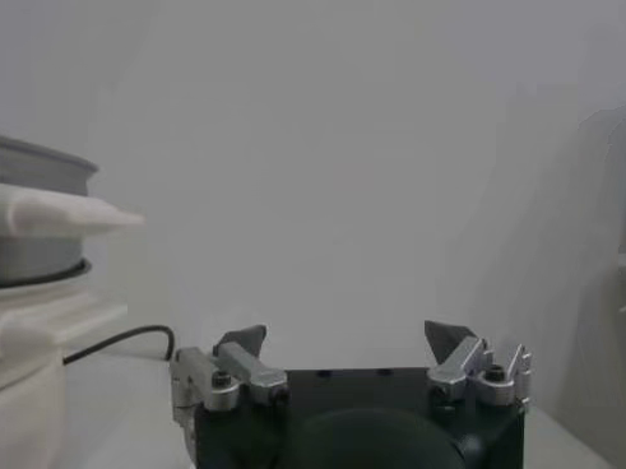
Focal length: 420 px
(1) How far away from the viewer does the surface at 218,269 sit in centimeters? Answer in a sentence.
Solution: I'd estimate 55.1 cm.
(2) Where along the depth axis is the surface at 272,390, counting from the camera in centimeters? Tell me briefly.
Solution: Estimated at 14.6 cm.
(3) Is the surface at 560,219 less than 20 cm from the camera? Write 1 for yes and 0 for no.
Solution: 0
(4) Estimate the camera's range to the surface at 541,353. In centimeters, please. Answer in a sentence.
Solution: That's 56.7 cm.
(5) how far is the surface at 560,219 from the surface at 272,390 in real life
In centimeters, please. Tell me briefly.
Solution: Straight line: 56.2 cm.
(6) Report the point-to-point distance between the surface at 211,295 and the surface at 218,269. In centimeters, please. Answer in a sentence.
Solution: I get 3.4 cm.
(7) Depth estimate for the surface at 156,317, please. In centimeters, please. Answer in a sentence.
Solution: I'd say 54.9 cm.
